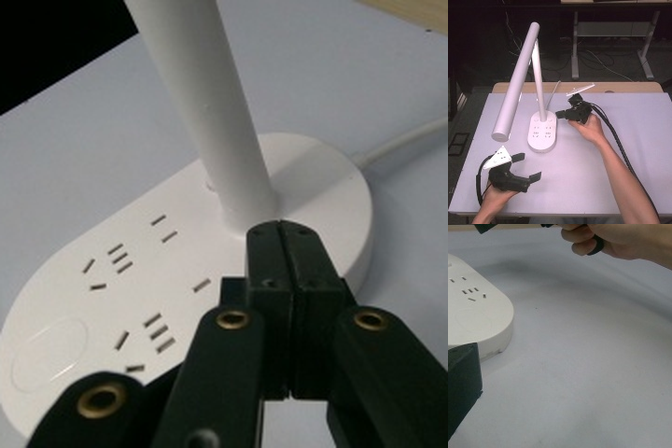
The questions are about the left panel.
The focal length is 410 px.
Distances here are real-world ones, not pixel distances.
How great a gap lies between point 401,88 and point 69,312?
0.220m

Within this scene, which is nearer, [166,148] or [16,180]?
[166,148]

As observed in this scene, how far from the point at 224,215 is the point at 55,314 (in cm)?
8.7

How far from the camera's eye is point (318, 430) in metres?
0.152

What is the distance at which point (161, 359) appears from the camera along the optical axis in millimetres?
154

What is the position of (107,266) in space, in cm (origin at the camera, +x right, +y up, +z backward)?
(-5.3, -1.9, -18.8)

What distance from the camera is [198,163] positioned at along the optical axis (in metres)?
0.209

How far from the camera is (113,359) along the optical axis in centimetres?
16.0

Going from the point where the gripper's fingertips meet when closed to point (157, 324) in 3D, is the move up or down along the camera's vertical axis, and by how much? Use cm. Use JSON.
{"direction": "down", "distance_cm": 3.1}

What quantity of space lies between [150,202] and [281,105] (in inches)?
4.53

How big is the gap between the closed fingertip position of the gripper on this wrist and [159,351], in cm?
7.0

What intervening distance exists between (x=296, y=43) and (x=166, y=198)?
17.0 centimetres

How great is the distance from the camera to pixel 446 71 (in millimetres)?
236

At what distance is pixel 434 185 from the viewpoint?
0.196 metres

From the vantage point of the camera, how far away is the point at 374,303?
0.566 ft

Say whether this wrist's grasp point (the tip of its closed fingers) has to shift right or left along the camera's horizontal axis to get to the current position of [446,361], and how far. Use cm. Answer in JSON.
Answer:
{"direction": "right", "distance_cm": 7.3}

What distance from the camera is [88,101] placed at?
12.92 inches

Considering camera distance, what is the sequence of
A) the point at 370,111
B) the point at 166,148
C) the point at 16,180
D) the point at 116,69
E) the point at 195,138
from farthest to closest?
1. the point at 116,69
2. the point at 16,180
3. the point at 166,148
4. the point at 370,111
5. the point at 195,138

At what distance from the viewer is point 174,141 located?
271 mm

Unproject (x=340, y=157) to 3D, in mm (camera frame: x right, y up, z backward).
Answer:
(53, 30, -184)

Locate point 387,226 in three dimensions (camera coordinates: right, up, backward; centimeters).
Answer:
(7.8, -0.1, -19.1)

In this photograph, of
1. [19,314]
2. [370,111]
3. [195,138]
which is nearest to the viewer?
[195,138]

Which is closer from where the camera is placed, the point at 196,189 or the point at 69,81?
the point at 196,189

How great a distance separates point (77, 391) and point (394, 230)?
0.166m

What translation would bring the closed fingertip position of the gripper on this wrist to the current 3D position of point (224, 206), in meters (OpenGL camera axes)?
(-0.012, 0.016, -0.054)

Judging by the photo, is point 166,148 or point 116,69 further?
point 116,69
